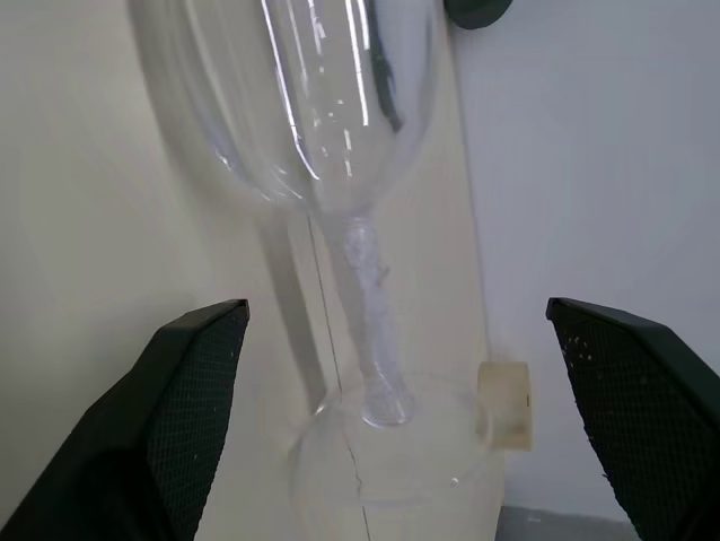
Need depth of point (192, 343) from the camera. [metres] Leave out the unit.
0.07

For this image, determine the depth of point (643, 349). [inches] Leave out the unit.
3

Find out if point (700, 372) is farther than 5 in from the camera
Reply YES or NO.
NO

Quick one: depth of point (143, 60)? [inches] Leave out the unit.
4

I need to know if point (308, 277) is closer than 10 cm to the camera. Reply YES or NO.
NO

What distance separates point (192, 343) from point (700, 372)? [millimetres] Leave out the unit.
77

